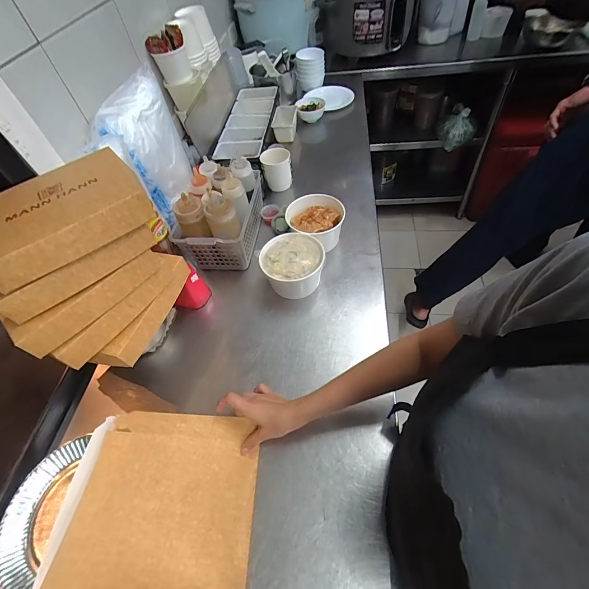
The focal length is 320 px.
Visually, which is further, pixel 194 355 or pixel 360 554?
pixel 194 355

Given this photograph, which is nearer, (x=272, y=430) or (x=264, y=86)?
(x=272, y=430)

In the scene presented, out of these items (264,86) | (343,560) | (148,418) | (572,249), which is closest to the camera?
(572,249)

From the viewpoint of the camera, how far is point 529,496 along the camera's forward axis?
18.5 cm

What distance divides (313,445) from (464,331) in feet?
1.043

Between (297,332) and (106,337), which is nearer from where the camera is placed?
(106,337)

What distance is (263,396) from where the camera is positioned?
1.762 feet

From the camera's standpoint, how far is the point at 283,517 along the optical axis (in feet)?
1.548

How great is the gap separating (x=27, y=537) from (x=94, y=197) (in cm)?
51.5

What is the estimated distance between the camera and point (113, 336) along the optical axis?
496mm

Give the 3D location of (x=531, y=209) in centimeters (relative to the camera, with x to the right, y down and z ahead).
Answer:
(72.8, -26.3, 98.5)

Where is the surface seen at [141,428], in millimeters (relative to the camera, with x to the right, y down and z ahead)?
(-248, 217, 517)

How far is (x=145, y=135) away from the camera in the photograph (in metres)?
0.671

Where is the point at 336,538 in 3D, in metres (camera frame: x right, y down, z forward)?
(0.059, 0.345, 0.452)

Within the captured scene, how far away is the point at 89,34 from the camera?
2.342 feet

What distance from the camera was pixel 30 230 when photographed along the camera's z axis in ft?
1.312

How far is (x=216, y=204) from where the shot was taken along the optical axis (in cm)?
64.7

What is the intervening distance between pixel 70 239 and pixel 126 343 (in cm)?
17.5

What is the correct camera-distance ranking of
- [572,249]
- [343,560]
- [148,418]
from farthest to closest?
[148,418] > [343,560] > [572,249]

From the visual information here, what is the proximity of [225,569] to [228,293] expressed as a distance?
503 millimetres

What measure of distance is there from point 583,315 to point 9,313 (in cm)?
58.8

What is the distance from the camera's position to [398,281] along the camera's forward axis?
1.701 metres

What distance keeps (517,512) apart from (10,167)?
73.8cm
